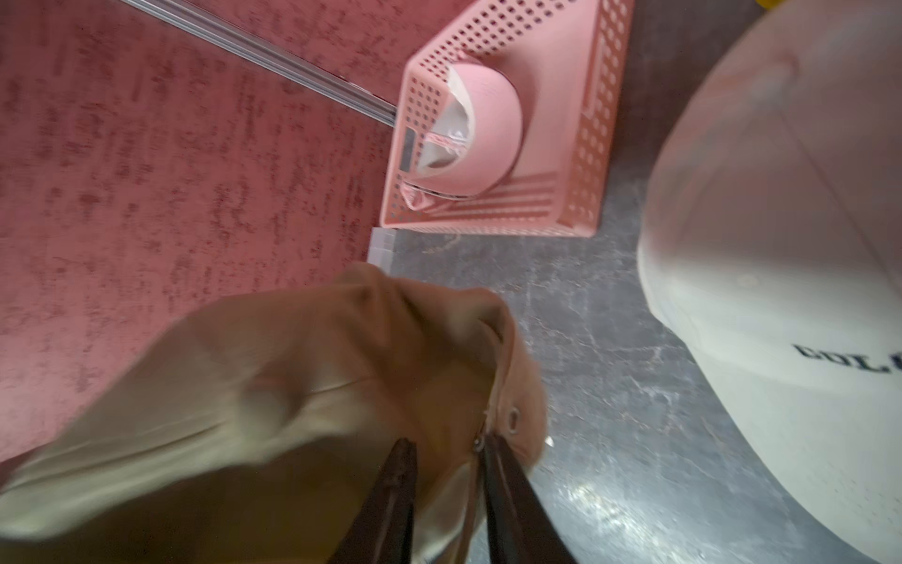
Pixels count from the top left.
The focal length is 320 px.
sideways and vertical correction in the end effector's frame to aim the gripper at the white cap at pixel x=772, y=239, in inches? right by 5.2 in, then up by 1.7 in
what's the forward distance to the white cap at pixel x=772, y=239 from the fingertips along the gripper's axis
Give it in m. 0.059 m
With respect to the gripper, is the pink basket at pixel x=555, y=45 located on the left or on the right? right
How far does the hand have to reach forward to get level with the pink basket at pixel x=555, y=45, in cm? 38.0 cm
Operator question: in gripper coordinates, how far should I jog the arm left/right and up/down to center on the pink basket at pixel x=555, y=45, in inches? right by 5.0 in, then up by 5.8 in
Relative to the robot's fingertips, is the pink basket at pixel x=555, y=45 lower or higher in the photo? higher
